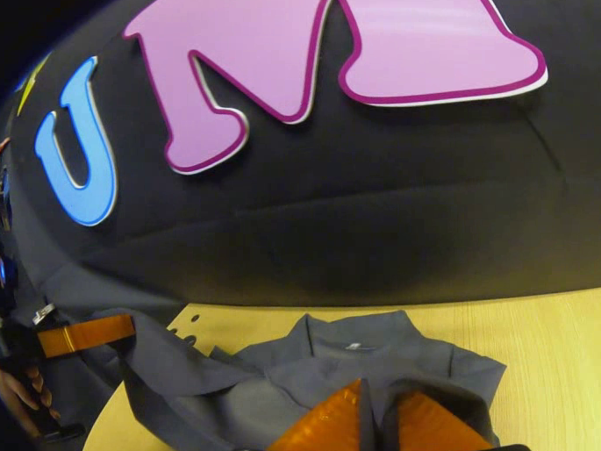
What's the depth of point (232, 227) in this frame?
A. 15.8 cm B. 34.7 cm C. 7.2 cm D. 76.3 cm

B. 34.7 cm

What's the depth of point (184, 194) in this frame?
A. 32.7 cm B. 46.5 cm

A. 32.7 cm

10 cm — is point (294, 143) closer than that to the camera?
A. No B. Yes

A. No

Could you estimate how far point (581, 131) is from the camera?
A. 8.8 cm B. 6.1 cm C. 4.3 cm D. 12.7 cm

D. 12.7 cm

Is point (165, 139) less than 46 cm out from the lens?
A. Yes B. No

A. Yes

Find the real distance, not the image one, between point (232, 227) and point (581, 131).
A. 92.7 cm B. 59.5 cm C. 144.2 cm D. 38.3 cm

D. 38.3 cm

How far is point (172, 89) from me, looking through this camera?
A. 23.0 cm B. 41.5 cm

A. 23.0 cm

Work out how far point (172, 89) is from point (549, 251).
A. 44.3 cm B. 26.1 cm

A. 44.3 cm

